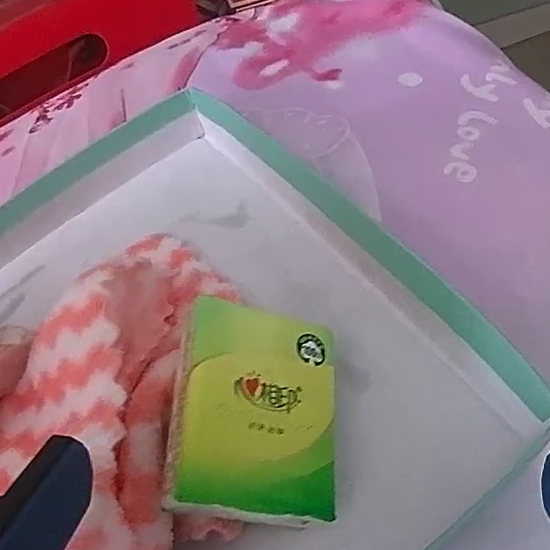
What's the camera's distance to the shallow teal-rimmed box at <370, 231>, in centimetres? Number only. 19.5
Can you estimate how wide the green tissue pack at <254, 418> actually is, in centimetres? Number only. 4.7
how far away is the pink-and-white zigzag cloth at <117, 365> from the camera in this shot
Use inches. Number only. 5.9
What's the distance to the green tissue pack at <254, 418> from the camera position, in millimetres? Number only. 150
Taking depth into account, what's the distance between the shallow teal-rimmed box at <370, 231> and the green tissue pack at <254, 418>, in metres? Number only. 0.081
